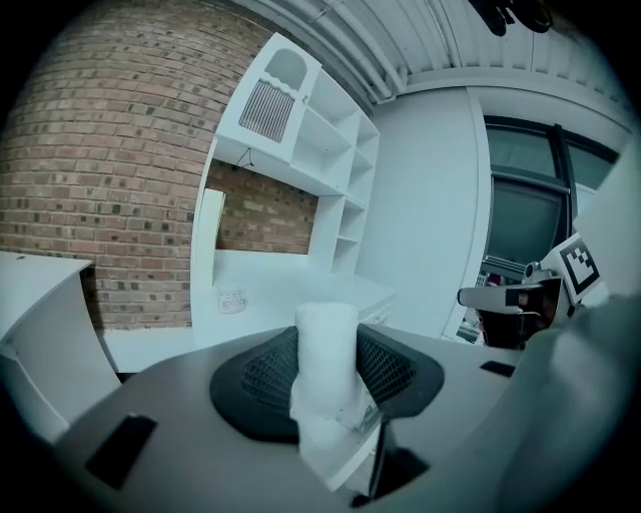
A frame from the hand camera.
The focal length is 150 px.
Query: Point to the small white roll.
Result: (325, 367)
